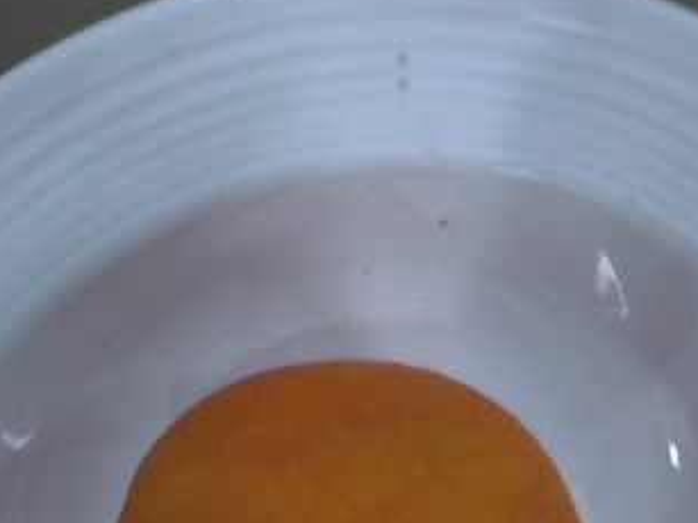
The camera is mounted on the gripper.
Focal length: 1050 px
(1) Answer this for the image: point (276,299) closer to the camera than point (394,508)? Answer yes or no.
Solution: no
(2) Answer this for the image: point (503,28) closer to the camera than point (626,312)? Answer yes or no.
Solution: yes
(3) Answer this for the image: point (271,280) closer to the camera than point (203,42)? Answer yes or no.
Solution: no
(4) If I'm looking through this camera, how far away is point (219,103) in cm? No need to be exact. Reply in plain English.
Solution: Looking through the camera, point (219,103) is about 15cm away.
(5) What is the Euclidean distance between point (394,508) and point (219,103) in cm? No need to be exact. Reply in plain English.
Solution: The straight-line distance between point (394,508) and point (219,103) is 6cm.
